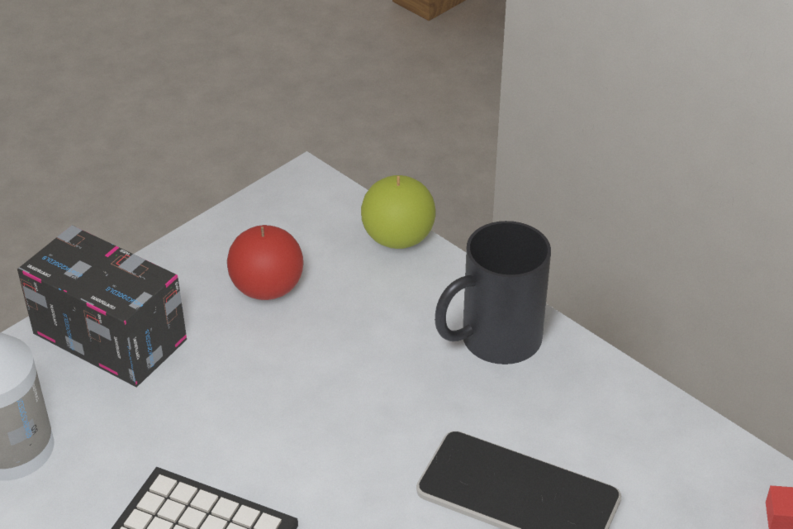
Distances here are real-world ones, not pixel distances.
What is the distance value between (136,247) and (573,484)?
175.6cm

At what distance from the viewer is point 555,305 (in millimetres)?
1847

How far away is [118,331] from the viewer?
118.0cm

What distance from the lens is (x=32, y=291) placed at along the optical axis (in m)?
1.222

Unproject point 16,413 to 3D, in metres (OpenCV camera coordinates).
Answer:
(-0.301, 0.118, 1.100)

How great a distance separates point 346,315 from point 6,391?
33.4 cm

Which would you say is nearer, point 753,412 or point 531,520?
point 531,520

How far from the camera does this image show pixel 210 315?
50.68 inches

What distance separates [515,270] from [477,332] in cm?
7.2

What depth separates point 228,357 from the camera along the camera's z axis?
1.247 m

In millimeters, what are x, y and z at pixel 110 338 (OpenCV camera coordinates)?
(-246, 64, 1194)

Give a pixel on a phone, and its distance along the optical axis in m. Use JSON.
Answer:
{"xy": [513, 488], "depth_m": 1.128}

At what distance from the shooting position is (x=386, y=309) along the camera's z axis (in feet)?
4.242

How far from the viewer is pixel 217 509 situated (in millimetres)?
1101

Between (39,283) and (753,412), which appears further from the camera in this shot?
(753,412)

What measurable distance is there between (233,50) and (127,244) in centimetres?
70.4

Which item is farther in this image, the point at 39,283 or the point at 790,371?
the point at 790,371

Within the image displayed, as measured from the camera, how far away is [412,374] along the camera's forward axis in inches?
48.49
